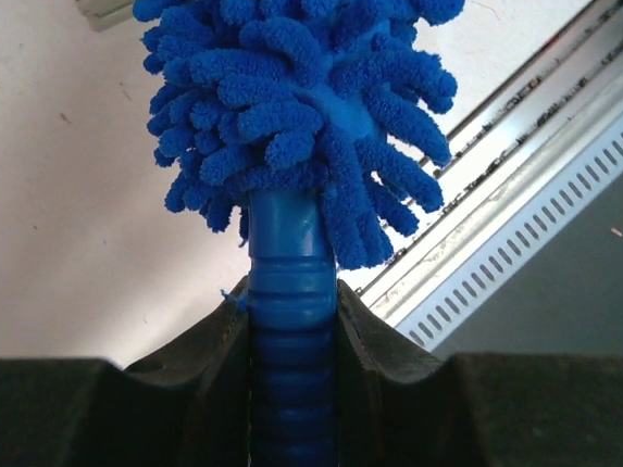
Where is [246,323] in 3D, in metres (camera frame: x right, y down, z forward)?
(-0.016, 0.022, 0.105)

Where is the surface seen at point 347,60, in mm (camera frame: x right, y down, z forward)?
(9, -42, 103)

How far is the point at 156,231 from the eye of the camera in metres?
0.366

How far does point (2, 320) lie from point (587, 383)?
0.440 m

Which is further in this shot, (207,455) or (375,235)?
(375,235)

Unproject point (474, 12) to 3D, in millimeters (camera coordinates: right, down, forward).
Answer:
(145, -196, 380)

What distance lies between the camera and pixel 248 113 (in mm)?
96

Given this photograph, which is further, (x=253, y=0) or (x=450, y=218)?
(x=450, y=218)

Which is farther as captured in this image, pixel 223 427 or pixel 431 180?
pixel 431 180

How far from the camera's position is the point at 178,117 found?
108 millimetres

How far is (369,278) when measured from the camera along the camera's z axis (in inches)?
15.03

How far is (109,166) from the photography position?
361mm

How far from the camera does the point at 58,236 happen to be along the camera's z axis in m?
0.359

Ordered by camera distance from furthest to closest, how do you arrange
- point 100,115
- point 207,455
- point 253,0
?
point 100,115
point 253,0
point 207,455

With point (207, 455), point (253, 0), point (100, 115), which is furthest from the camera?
point (100, 115)

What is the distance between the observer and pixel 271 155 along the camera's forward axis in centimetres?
9.6

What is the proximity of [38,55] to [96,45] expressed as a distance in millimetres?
49

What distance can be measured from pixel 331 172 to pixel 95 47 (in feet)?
1.145

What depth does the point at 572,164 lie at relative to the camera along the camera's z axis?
392 millimetres

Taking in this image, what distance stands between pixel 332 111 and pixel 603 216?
0.395 m

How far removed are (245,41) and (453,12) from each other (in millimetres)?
51

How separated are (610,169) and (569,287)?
0.372 ft

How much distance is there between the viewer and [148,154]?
1.191 feet
